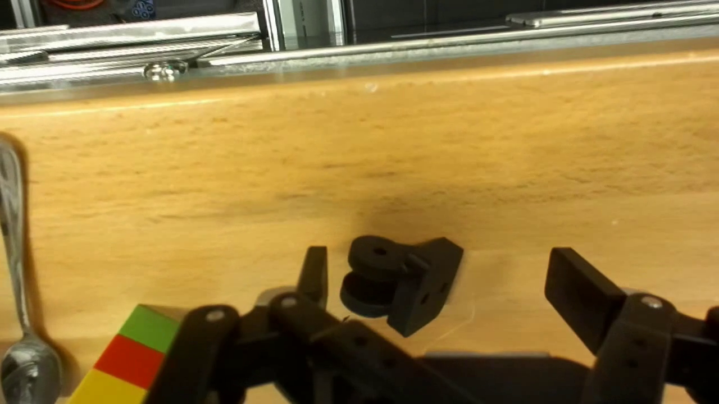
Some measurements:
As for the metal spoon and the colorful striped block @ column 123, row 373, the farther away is the metal spoon.
